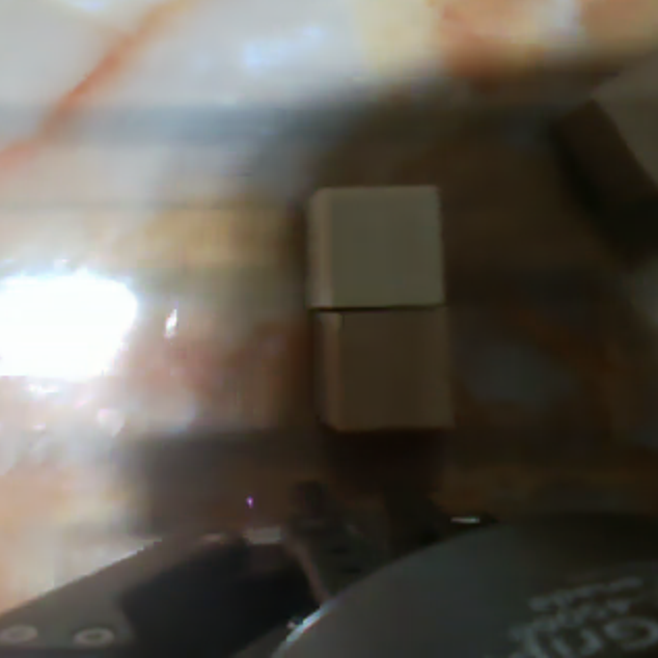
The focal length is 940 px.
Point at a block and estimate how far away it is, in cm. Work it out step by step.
Location: (374, 225)
Opposite edges: (310, 248), (441, 248)
Size in pixels = 441 - 310 = 131 px
Physical size ≈ 3.3 cm
Depth = focal length * physical size / size in pixels = 940 * 3.3 / 131 = 23.7 cm
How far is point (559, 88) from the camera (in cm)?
26.9
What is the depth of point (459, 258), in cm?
26.6
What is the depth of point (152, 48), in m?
0.26
